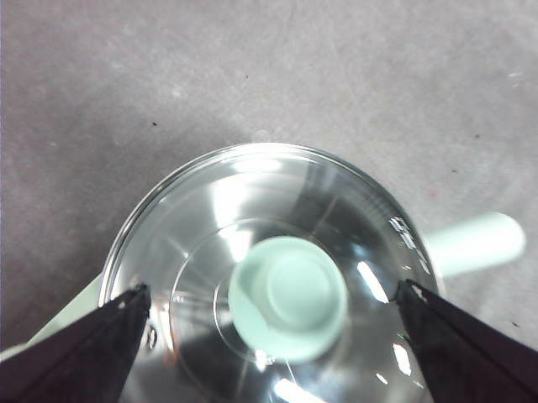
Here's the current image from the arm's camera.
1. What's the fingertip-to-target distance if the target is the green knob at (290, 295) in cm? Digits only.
1.3
